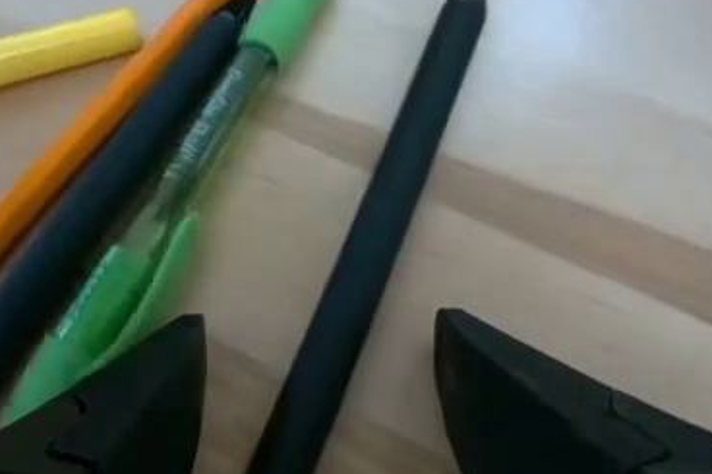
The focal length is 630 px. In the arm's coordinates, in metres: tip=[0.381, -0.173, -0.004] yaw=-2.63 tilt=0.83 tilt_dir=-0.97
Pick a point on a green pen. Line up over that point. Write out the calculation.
Green pen: pixel (223, 132)
Spot straight below the gripper: (323, 344)
Error right in the picture ≈ -0.018 m
Error up in the picture ≈ 0.042 m
Picture right, in the arm's axes = (cos(yaw), sin(yaw)) = (cos(-2.63), sin(-2.63)) = (-0.872, -0.490)
Picture up, in the arm's axes = (-sin(yaw), cos(yaw)) = (0.490, -0.872)
Move = error right × picture right + error up × picture up = -0.018 × (-0.872, -0.490) + 0.042 × (0.490, -0.872) = (0.036, -0.028) m
Goal = tip + move = (0.381, -0.173) + (0.036, -0.028) = (0.417, -0.201) m
Length of the move = √(0.036² + (-0.028)²) = 0.046 m
Lined up to begin with (within 0.02 m)? 0.046 ≥ 0.02, so no
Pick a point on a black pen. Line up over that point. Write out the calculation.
Black pen: pixel (368, 248)
Spot straight below the gripper: (323, 344)
Error right in the picture ≈ 0.009 m
Error up in the picture ≈ 0.017 m
Picture right, in the arm's axes = (cos(yaw), sin(yaw)) = (cos(-2.63), sin(-2.63)) = (-0.872, -0.490)
Picture up, in the arm's axes = (-sin(yaw), cos(yaw)) = (0.490, -0.872)
Move = error right × picture right + error up × picture up = 0.009 × (-0.872, -0.490) + 0.017 × (0.490, -0.872) = (0.000, -0.019) m
Goal = tip + move = (0.381, -0.173) + (0.000, -0.019) = (0.381, -0.192) m
Length of the move = √(0.000² + (-0.019)²) = 0.019 m
Lined up to begin with (within 0.02 m)? 0.019 < 0.02, so yes
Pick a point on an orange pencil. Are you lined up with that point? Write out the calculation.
Orange pencil: pixel (49, 190)
Spot straight below the gripper: (323, 344)
Error right in the picture ≈ -0.051 m
Error up in the picture ≈ 0.031 m
Picture right, in the arm's axes = (cos(yaw), sin(yaw)) = (cos(-2.63), sin(-2.63)) = (-0.872, -0.490)
Picture up, in the arm's axes = (-sin(yaw), cos(yaw)) = (0.490, -0.872)
Move = error right × picture right + error up × picture up = -0.051 × (-0.872, -0.490) + 0.031 × (0.490, -0.872) = (0.060, -0.002) m
Goal = tip + move = (0.381, -0.173) + (0.060, -0.002) = (0.441, -0.175) m
Length of the move = √(0.060² + (-0.002)²) = 0.060 m
Lined up (within 0.02 m)? 0.060 ≥ 0.02, so no
